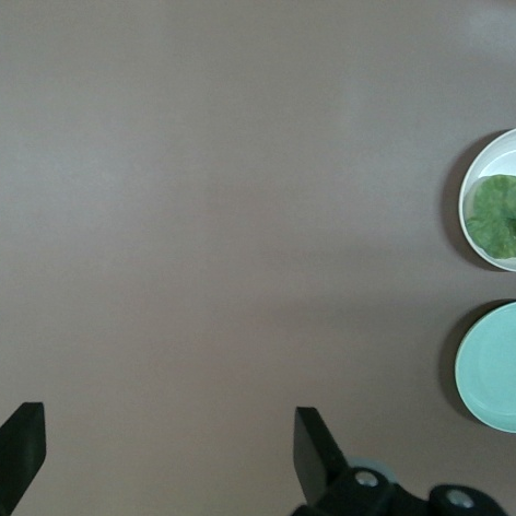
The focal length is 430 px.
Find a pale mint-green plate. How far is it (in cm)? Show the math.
Position in the image: (501, 352)
Opposite edges: (499, 307), (499, 429)
Size in the image = 429 - 307 = 122 px
Real size ≈ 18.1 cm
Depth = focal length · real size / size in the image = 430 · 18.1 / 122 = 63.8 cm
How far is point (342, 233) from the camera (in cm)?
60.7
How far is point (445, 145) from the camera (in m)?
0.58
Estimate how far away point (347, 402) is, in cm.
64.1
